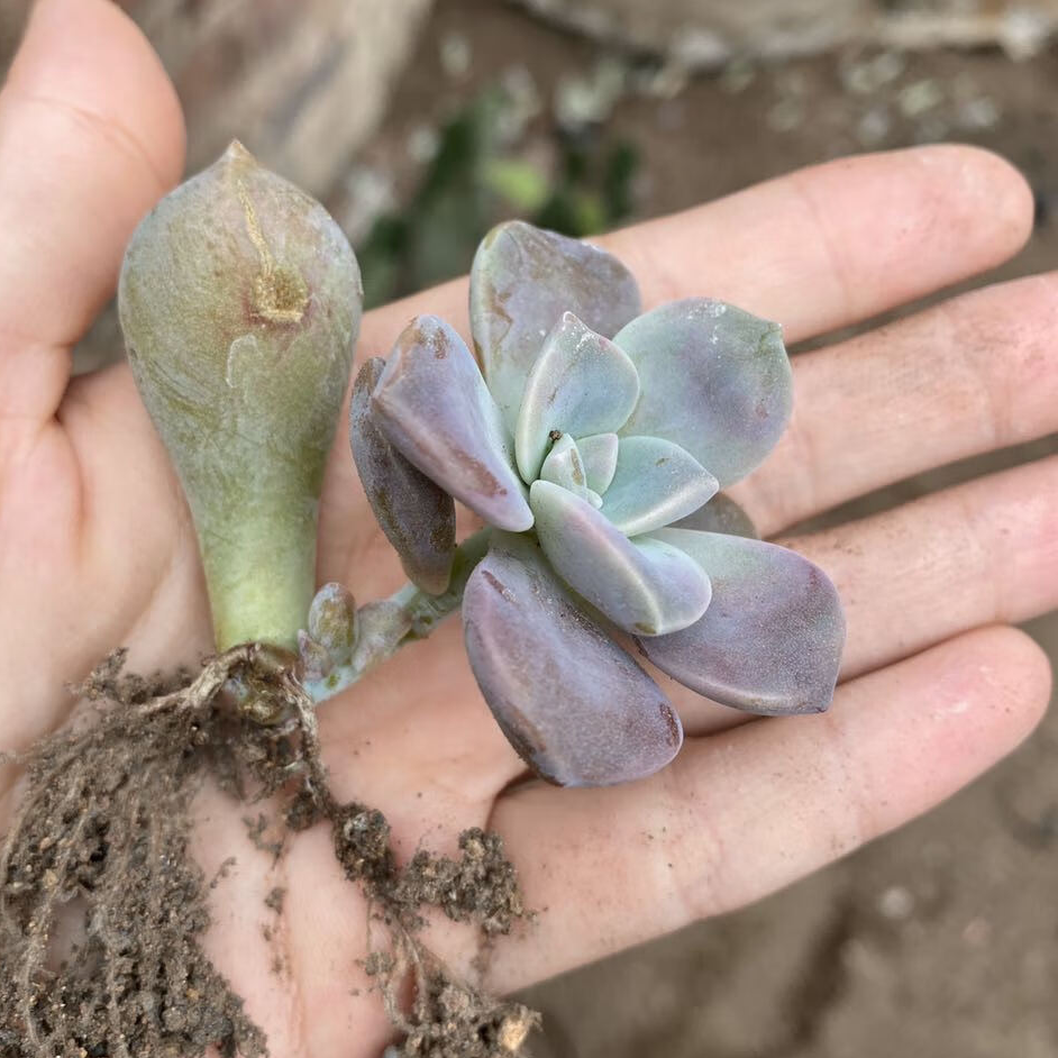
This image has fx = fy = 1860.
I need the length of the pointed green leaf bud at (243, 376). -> 5.5cm.
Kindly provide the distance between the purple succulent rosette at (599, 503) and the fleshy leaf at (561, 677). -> 2.1cm.
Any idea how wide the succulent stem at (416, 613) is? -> 0.6cm.
